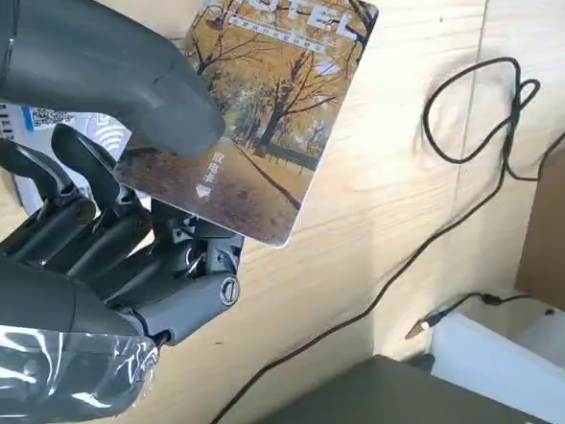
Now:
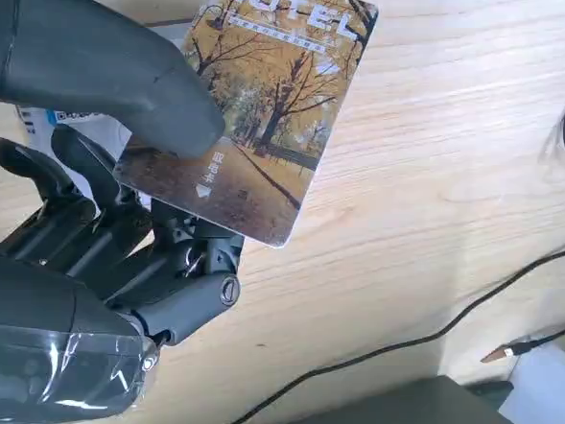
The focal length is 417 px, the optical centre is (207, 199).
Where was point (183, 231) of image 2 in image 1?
moved
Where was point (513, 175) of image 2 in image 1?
[397, 165]
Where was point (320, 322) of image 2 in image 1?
[268, 313]
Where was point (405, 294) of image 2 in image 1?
[334, 279]
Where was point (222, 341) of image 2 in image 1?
[184, 342]
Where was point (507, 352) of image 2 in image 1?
[424, 325]
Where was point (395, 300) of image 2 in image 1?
[327, 285]
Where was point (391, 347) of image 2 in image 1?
[331, 332]
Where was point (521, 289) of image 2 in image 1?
[422, 265]
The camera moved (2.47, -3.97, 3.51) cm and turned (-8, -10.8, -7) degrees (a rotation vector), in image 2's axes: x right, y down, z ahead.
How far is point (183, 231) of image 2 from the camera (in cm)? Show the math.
Match in image 1: it moved, so can't triangulate
Estimated depth ≈ 13.1 cm
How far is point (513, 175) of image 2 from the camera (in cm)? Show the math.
Match in image 1: (397, 165)
Lens distortion: small
Corrected for the turn = (397, 165) rotated by (8, 10.8, 7) degrees = (514, 130)
Disparity in y = 130 − 175 = -45 px
Pixels from centre = 130 − 199 = -69 px
Depth = (focal length × move down − pixels from centre × move ahead) ÷ disparity = (417 × (-3.97) − (-69) × 3.51) ÷ (-45) = (-1655.49 − (-242.19)) ÷ (-45) = -1413.3 ÷ (-45) = 31.4 cm
